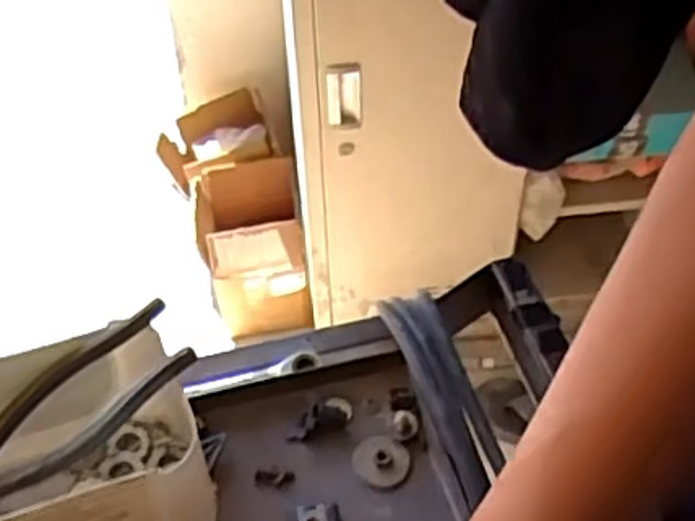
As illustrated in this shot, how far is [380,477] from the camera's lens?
51.3 centimetres

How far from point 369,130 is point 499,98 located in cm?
40.9

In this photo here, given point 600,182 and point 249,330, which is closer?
point 600,182

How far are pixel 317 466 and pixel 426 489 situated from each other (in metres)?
0.061

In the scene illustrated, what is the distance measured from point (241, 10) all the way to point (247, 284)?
0.510 m

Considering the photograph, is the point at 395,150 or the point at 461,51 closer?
the point at 461,51

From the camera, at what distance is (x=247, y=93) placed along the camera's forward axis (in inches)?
69.40

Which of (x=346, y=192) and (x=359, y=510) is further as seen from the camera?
(x=346, y=192)

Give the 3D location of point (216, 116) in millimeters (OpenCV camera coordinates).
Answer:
(-242, -268, 1752)

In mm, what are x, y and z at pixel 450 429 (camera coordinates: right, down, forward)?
(55, 90, 505)

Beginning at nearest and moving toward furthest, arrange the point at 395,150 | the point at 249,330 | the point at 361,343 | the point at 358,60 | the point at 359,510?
the point at 359,510 → the point at 361,343 → the point at 358,60 → the point at 395,150 → the point at 249,330

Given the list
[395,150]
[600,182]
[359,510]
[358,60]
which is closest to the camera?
[359,510]

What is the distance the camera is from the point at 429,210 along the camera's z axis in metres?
1.432

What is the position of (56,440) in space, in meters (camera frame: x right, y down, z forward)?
(-0.153, 0.095, 0.492)

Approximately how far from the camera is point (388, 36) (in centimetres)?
115.8

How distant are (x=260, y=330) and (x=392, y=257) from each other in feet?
0.997

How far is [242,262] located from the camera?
1.574 metres

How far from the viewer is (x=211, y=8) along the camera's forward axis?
66.56 inches

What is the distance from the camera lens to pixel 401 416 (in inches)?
20.87

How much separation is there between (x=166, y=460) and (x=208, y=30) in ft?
4.335

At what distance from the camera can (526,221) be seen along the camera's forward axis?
1.504 m

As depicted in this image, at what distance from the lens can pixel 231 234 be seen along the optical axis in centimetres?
159.7

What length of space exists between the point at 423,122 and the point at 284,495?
2.774ft
